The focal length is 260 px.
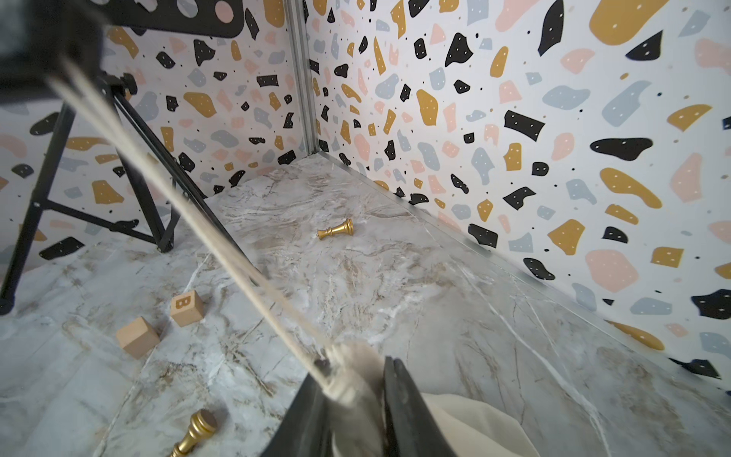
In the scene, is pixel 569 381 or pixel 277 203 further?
pixel 277 203

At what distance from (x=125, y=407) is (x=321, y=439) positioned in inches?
14.37

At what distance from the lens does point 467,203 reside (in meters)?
0.47

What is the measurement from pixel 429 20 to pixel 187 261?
53.8 cm

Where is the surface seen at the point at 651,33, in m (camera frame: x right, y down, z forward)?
(0.285, -0.176, 0.250)

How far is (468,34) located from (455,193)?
0.23m

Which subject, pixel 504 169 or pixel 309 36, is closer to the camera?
pixel 504 169

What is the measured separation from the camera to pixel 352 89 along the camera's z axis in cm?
56.6

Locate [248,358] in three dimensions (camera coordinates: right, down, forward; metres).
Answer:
(-0.143, 0.157, 0.326)

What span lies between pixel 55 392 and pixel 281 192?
0.42m

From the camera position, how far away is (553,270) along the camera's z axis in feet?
1.34

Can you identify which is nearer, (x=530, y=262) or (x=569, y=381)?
(x=569, y=381)

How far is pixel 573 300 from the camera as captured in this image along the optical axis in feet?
1.29

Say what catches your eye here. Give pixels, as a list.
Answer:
- drawstring (198, 222)

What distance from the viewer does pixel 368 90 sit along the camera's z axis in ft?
1.75

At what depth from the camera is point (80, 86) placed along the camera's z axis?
5.2 centimetres

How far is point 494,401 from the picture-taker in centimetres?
29.0

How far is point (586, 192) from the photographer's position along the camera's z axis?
13.30 inches
